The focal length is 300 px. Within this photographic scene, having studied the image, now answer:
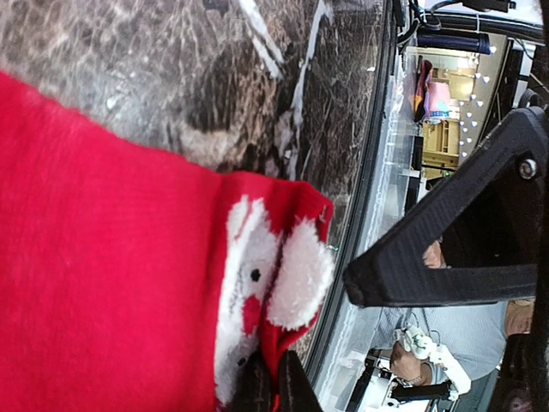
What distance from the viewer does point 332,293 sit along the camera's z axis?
178mm

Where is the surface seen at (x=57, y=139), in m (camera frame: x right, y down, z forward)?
(-0.027, -0.009, 0.031)

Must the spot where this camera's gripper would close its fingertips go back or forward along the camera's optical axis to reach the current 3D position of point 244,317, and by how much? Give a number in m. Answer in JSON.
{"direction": "back", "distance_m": 0.020}

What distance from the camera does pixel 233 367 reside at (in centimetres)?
7.0

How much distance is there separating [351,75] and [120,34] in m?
0.13

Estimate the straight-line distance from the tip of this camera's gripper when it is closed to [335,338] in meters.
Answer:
0.14

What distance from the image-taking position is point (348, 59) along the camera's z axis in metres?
0.13

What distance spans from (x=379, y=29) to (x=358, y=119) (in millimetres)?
105

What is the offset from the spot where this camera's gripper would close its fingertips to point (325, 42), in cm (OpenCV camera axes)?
(2.1, -11.9, 1.5)

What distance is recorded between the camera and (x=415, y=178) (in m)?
0.65

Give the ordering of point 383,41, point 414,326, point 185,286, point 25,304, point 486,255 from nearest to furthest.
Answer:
point 25,304
point 185,286
point 486,255
point 383,41
point 414,326

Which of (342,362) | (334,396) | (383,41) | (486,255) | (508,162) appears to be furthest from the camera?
(334,396)

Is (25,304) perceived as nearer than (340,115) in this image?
Yes

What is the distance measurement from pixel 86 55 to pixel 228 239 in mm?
45

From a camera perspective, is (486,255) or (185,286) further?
(486,255)

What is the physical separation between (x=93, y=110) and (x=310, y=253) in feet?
0.20

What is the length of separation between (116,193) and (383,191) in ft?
0.84

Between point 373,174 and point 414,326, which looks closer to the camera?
point 373,174

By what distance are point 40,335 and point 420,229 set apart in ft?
0.30

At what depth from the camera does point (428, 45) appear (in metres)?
0.58

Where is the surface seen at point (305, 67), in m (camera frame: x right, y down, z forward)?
(0.013, -0.048, 0.094)

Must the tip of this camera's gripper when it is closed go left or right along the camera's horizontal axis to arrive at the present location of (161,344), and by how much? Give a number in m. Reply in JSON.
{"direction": "left", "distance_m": 0.021}

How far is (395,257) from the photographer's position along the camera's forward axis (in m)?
0.08

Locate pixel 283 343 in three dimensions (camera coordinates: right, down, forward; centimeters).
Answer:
(0.5, 4.0, 8.0)

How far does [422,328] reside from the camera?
0.80 meters

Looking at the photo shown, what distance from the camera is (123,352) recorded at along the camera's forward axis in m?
0.04

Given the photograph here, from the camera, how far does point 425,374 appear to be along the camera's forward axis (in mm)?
733
